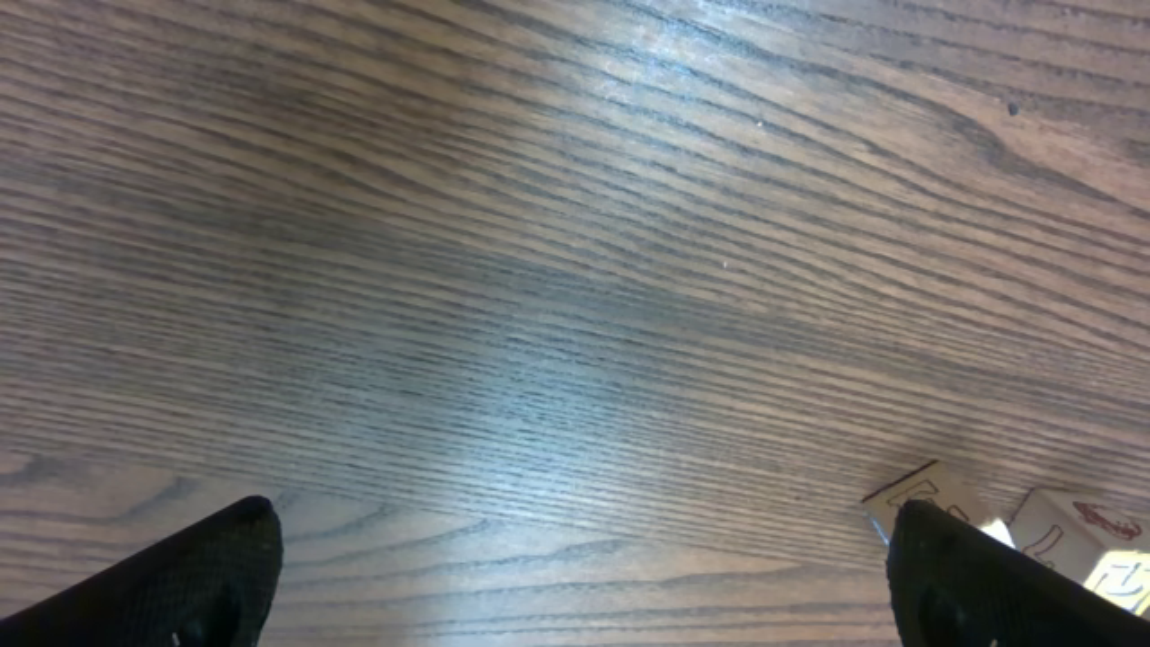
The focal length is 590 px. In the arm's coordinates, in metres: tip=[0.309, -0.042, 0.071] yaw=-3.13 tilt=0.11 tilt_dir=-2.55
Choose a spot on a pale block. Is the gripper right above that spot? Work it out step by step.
Pale block: at (1071, 531)
Where the gripper would land: (550, 333)
Offset right in the image ≈ 0.176 m
Offset up in the image ≈ -0.070 m
Image right, in the arm's axes = (cos(yaw), sin(yaw)) = (cos(-3.13), sin(-3.13)) = (-1.000, -0.012)
Image up, in the arm's axes = (-sin(yaw), cos(yaw)) = (0.012, -1.000)
Move = offset right × image right + offset up × image up = 0.176 × (-1.000, -0.012) + (-0.070) × (0.012, -1.000) = (-0.177, 0.068) m
New position = tip + move = (0.309, -0.042) + (-0.177, 0.068) = (0.132, 0.026) m
Length of the move = √((-0.177)² + 0.068²) = 0.190 m
Lined up (within 0.02 m)? 0.190 ≥ 0.02, so no
